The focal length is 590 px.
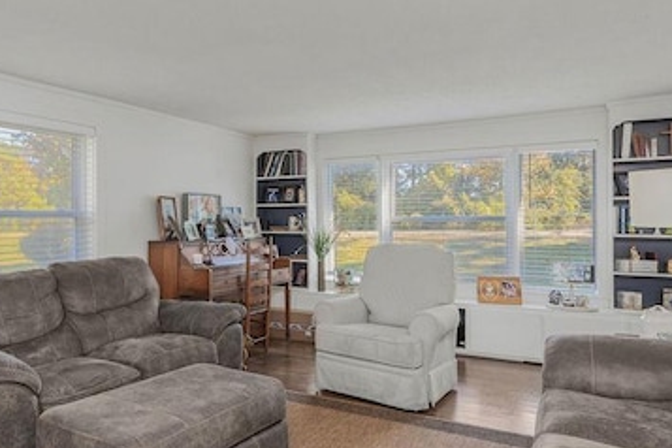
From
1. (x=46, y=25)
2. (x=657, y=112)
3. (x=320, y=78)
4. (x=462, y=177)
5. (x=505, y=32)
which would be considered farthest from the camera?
(x=462, y=177)

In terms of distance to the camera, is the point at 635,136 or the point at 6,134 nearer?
the point at 6,134

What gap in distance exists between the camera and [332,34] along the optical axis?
3.11 metres

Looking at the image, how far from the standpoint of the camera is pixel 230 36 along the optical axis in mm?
3067

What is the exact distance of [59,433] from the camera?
2252 millimetres

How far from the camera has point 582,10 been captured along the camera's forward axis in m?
2.93

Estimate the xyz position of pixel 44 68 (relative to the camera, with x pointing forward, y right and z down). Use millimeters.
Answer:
(3492, -1861, -993)

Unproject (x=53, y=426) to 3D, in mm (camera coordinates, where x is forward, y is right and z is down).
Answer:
(2284, -1154, 828)

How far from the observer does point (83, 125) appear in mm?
4234

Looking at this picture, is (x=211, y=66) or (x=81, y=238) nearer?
(x=211, y=66)

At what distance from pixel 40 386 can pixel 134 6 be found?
1.83 m

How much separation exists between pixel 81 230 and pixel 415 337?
2.56m

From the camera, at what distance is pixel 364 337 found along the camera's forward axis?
4.05 m

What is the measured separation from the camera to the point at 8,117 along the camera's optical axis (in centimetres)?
365

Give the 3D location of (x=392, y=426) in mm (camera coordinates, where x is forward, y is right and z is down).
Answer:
(3646, 312, 1199)

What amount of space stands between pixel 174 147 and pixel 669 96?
4.11 meters

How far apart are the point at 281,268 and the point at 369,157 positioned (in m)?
1.52

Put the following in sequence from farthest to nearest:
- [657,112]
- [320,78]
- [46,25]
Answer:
[657,112] > [320,78] > [46,25]

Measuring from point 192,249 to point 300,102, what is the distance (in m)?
1.63

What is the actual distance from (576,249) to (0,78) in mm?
4974

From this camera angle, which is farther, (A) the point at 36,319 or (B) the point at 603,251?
(B) the point at 603,251

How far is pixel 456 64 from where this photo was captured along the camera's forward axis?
151 inches

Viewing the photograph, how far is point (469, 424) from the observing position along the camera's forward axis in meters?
3.75
